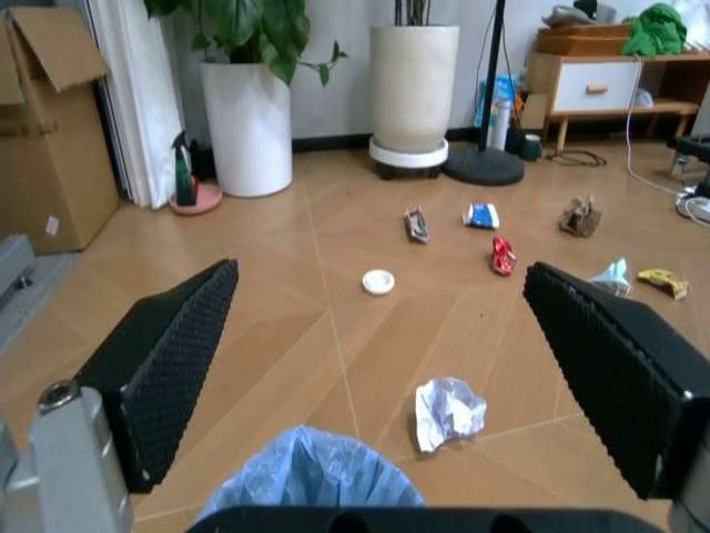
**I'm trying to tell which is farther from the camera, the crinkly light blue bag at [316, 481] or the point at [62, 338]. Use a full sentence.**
Comparing the crinkly light blue bag at [316, 481] with the point at [62, 338], the object at greater depth is the point at [62, 338].

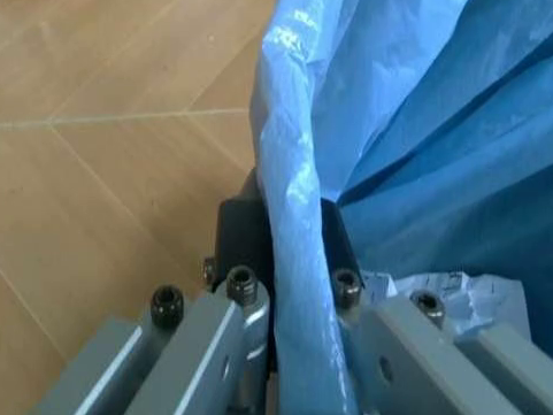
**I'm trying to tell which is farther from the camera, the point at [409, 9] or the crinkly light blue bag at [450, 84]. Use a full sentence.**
Comparing the point at [409, 9] with the crinkly light blue bag at [450, 84], the object at greater depth is the crinkly light blue bag at [450, 84].

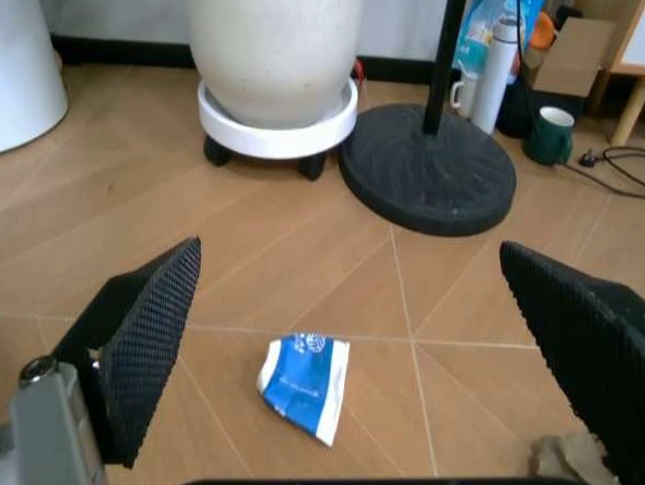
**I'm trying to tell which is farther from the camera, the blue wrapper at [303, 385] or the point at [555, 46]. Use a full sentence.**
Comparing the blue wrapper at [303, 385] with the point at [555, 46], the object at greater depth is the point at [555, 46].

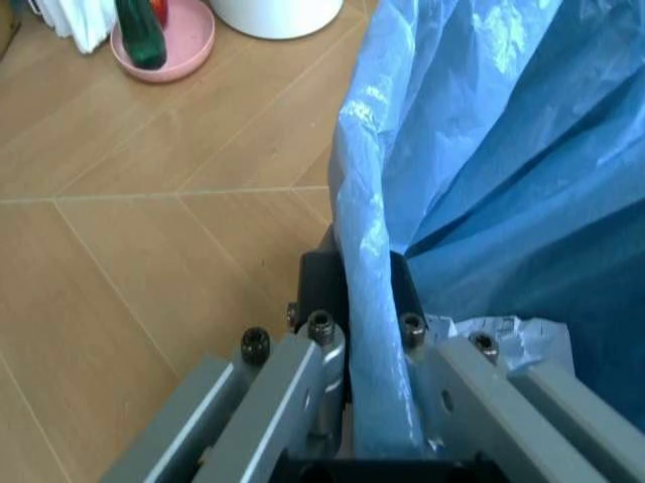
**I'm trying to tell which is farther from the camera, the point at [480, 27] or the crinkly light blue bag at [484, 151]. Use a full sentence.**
Comparing the point at [480, 27] with the crinkly light blue bag at [484, 151], the object at greater depth is the crinkly light blue bag at [484, 151].

